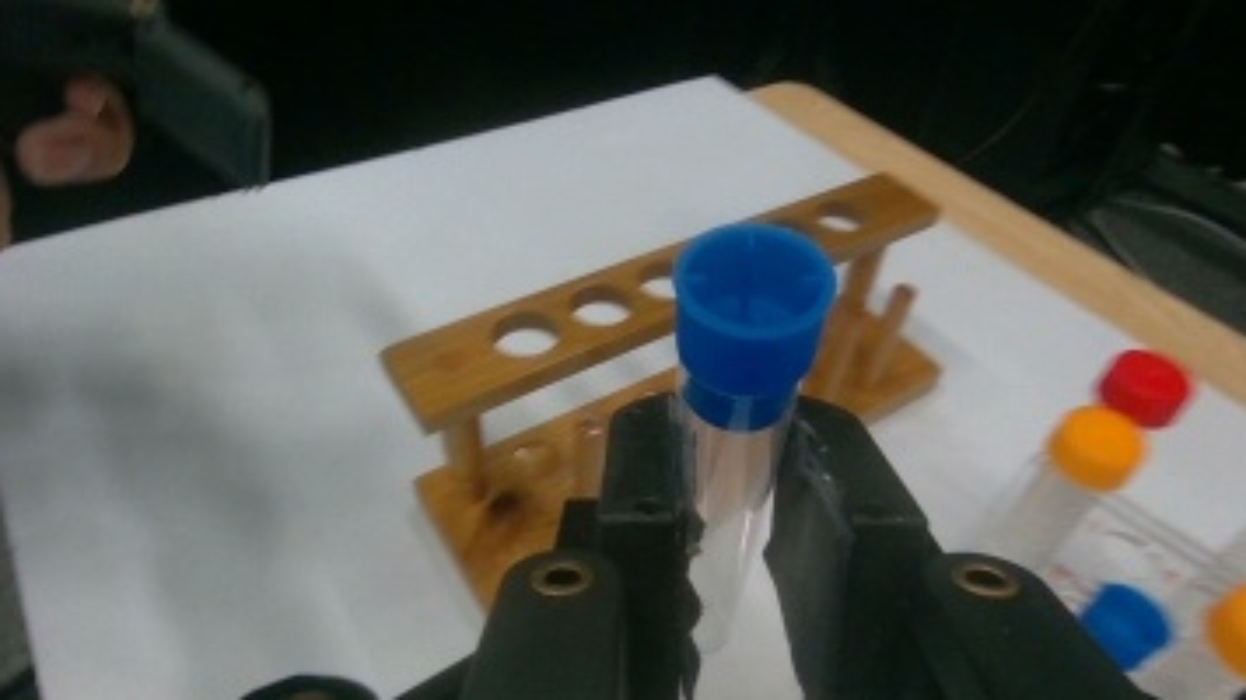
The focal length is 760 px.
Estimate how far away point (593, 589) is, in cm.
6.9
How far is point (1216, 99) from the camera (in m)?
1.771
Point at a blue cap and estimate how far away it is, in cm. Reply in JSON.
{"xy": [754, 274], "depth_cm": 7.3}
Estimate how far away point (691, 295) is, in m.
0.072
